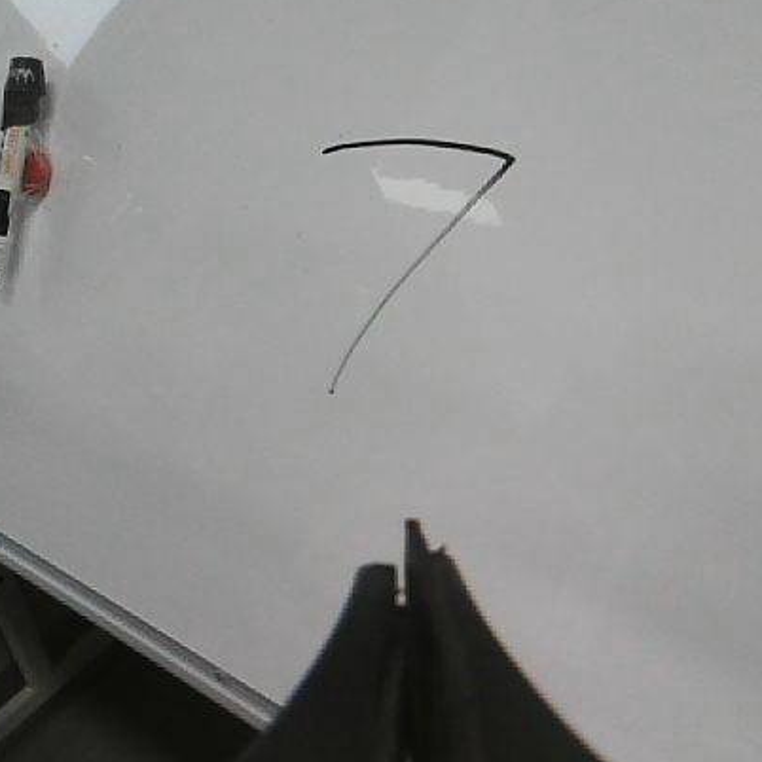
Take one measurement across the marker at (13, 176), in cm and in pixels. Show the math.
True size ≈ 13.3 cm
Opposite edges: (4, 262), (28, 57)
Size in the image = √((28 − 4)² + (262 − 57)²) = 206 px
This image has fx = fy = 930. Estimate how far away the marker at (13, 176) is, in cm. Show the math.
Distance = focal length × true size ÷ size in the image = 930 × 13.3 ÷ 206 = 60.0 cm
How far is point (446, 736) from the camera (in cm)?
7.6
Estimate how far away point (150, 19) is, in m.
0.554
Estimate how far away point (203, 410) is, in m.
0.534
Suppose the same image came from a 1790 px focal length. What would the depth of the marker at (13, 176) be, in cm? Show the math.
Distance = focal length × true size ÷ size in the image = 1790 × 13.3 ÷ 206 = 115.6 cm
